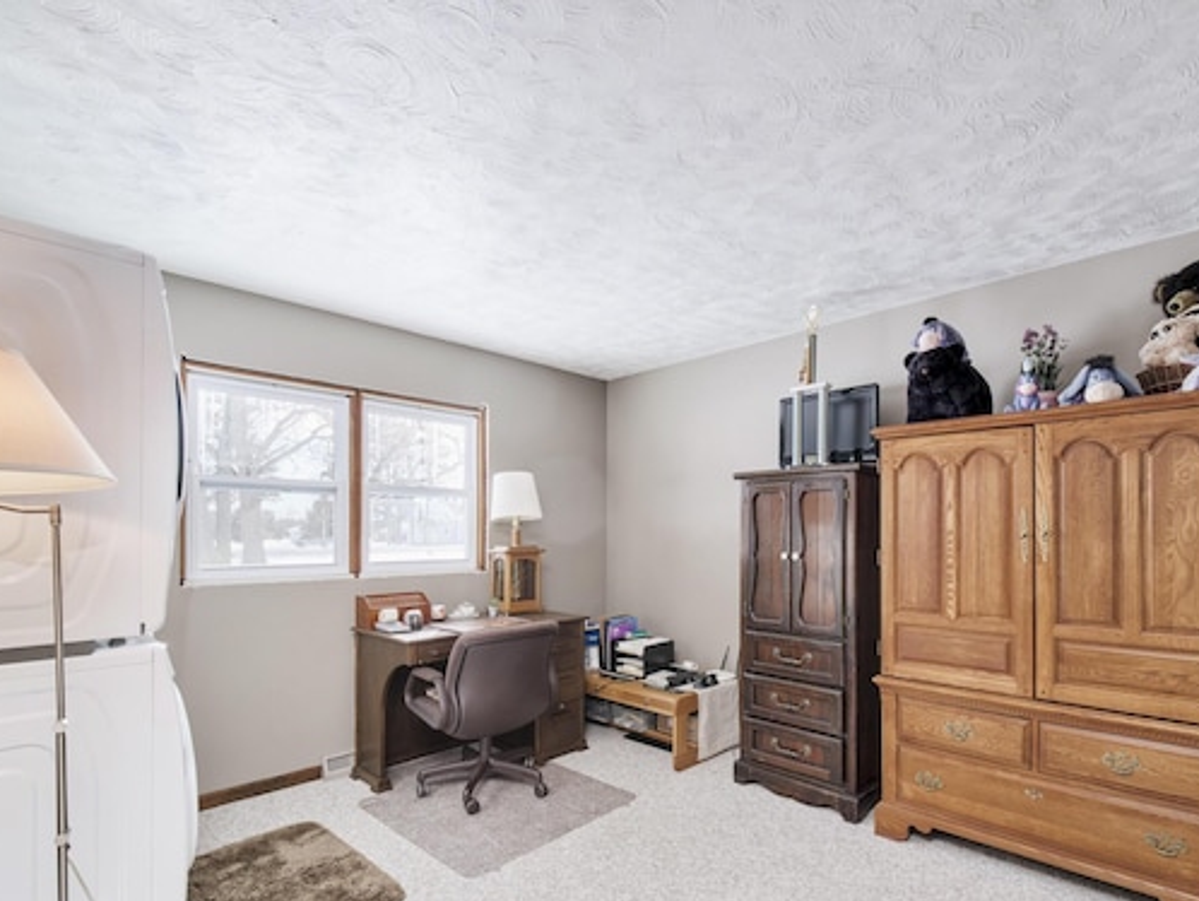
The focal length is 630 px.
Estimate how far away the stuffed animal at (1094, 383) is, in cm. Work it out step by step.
Opposite edges: (1057, 402), (1141, 389)
Actual span ≈ 31.8 cm
Apparent span = √((1141 − 1057)² + (402 − 389)²) = 85 px
Depth = focal length × actual span / apparent span = 630 × 31.8 / 85 = 235.7 cm
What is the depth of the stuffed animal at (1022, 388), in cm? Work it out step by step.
Opposite edges: (1030, 356), (1011, 412)
Actual span ≈ 24.2 cm
Apparent span = √((1030 − 1011)² + (412 − 356)²) = 59 px
Depth = focal length × actual span / apparent span = 630 × 24.2 / 59 = 258.4 cm
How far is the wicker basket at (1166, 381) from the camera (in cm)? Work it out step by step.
Opposite edges: (1135, 378), (1189, 370)
Actual span ≈ 19.7 cm
Apparent span = √((1189 − 1135)² + (378 − 370)²) = 55 px
Depth = focal length × actual span / apparent span = 630 × 19.7 / 55 = 225.7 cm
